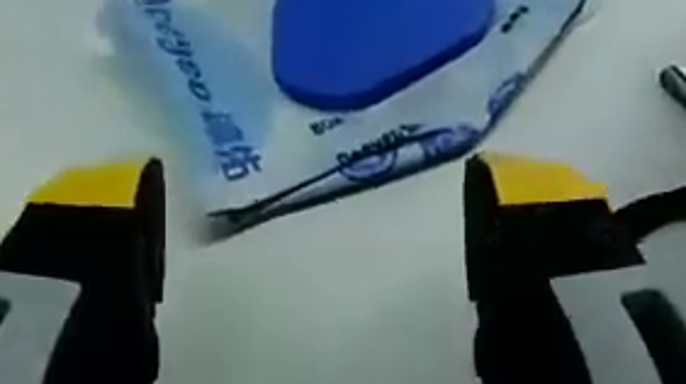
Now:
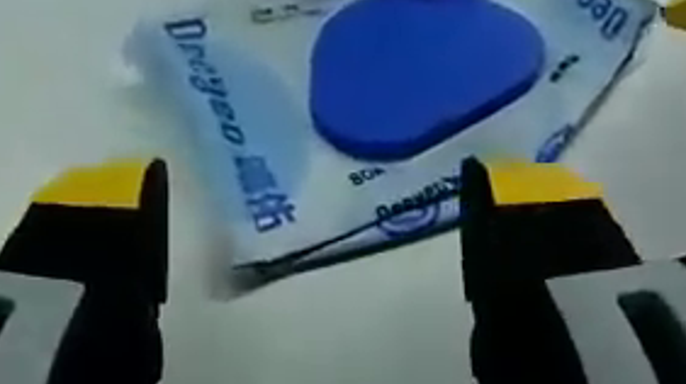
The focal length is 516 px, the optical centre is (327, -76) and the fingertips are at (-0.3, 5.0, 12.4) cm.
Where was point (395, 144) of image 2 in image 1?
[353, 96]
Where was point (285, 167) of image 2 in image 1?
[250, 121]
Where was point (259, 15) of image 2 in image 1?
out of view
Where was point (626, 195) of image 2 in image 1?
[577, 139]
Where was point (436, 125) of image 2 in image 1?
[392, 76]
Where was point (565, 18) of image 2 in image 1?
out of view
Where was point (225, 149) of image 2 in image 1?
[193, 105]
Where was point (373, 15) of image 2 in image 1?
out of view
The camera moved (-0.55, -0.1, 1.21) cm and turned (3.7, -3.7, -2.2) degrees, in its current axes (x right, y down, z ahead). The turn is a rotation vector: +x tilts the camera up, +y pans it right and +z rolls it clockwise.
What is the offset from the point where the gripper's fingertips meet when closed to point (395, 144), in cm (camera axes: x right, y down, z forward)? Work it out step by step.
In image 1: (353, 96)
Lens distortion: too large to triangulate
Depth ≈ 17.6 cm
Right of the camera ≈ 2.5 cm
Down from the camera ≈ 8.1 cm
From the fingertips = (right, down, depth) - fingertips = (2.5, 8.1, 17.6) - (-0.3, 5.0, 12.4) = (2.8, 3.1, 5.2) cm
If I closed now, would that point be between the fingertips? no
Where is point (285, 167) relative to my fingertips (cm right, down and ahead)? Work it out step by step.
In image 1: (250, 121)
Lens distortion: too large to triangulate
Depth ≈ 16.6 cm
Right of the camera ≈ -1.5 cm
Down from the camera ≈ 8.5 cm
From the fingertips = (right, down, depth) - fingertips = (-1.5, 8.5, 16.6) - (-0.3, 5.0, 12.4) = (-1.2, 3.5, 4.2) cm
If I closed now, would that point be between the fingertips? no
